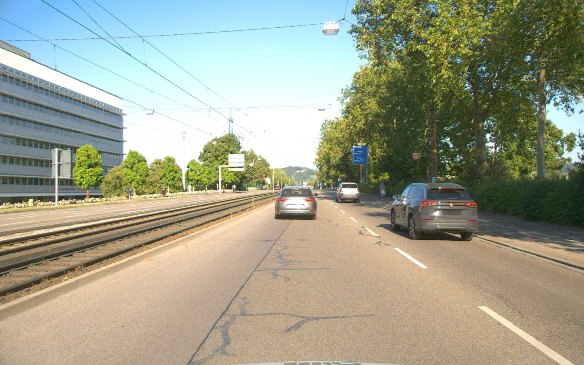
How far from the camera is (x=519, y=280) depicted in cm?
837

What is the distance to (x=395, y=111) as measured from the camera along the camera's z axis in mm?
49153

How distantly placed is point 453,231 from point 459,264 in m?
3.32

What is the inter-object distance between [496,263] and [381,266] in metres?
2.57

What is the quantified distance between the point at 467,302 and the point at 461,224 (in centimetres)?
686

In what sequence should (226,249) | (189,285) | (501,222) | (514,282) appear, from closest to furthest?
(189,285)
(514,282)
(226,249)
(501,222)

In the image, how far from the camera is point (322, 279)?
25.9 ft

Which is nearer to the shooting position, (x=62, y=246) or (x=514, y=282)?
(x=514, y=282)

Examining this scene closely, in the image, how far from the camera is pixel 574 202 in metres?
17.8

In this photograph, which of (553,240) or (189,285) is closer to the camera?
(189,285)

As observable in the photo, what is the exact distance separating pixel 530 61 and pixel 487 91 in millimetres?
7068

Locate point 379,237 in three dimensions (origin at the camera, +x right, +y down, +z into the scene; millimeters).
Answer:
(2537, 1676, 15003)

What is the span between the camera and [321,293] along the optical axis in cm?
698

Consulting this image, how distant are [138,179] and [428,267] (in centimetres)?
6957

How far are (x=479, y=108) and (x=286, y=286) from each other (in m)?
28.1

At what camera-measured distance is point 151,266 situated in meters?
8.98

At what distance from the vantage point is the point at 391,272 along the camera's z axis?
8.73m

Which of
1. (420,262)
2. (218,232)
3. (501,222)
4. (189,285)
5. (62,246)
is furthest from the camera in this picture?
(501,222)

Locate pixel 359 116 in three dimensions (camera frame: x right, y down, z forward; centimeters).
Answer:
(697, -661, 5446)

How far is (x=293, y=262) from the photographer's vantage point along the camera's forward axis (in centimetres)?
968

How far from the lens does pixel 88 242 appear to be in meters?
15.1

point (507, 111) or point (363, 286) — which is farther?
point (507, 111)

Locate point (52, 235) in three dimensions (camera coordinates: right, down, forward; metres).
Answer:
(-8.71, 1.91, 17.54)
